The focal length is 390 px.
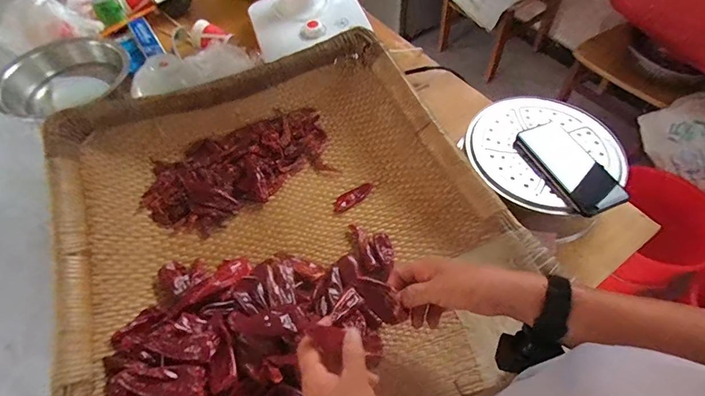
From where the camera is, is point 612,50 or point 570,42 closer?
point 612,50

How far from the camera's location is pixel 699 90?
1290 mm

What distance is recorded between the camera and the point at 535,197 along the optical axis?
1.883ft

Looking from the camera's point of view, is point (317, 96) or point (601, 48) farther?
point (601, 48)

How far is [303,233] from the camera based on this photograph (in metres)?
0.632

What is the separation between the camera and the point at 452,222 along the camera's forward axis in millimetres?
608

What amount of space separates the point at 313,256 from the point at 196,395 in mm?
246

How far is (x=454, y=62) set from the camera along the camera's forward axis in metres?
2.115

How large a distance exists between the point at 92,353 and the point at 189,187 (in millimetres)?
274

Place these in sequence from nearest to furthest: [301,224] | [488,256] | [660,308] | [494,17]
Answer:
[660,308] < [488,256] < [301,224] < [494,17]

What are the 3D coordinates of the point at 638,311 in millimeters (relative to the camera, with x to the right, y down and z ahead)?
(256, 102, 353)

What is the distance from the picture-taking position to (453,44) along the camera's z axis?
203.7 centimetres

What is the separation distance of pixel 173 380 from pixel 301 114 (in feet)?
1.567

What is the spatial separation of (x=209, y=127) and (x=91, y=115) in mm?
179

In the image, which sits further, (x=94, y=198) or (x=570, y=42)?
(x=570, y=42)

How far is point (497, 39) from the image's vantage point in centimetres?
180.4

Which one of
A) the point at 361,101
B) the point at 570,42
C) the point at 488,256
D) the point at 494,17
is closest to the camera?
the point at 488,256

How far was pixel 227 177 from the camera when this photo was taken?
26.57 inches

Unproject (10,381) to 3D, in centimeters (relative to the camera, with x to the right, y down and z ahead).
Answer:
(-106.8, 57.4, 122.9)

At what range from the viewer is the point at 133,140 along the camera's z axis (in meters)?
0.669

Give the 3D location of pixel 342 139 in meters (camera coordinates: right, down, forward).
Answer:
(-0.019, -0.108, 0.731)

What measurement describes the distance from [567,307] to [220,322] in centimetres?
38.8

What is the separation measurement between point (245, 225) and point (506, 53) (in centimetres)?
201.0
